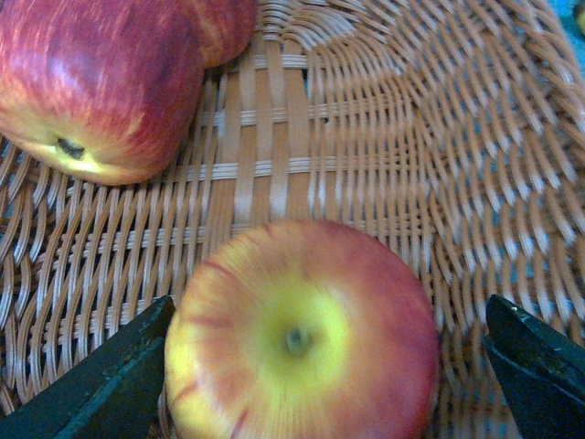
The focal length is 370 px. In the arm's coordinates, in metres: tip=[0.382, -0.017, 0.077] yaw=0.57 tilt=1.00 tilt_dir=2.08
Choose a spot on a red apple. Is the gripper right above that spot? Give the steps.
Red apple: at (302, 339)
Where the gripper would land: (324, 302)
Gap right in the image ~ -0.009 m
Gap up in the image ~ -0.014 m
Image right, in the arm's axes = (cos(yaw), sin(yaw)) = (cos(0.57), sin(0.57)) = (0.842, 0.540)
Image up, in the arm's axes = (-sin(yaw), cos(yaw)) = (-0.540, 0.842)
Move = gap right * image right + gap up * image up = -0.009 * (0.842, 0.540) + (-0.014) * (-0.540, 0.842) = (0.000, -0.017) m
Target = tip + move = (0.382, -0.017) + (0.000, -0.017) = (0.382, -0.034) m
Distance to move = sqrt(0.000**2 + (-0.017)**2) = 0.017 m
Lined up (within 0.02 m)? 0.017 < 0.02, so yes
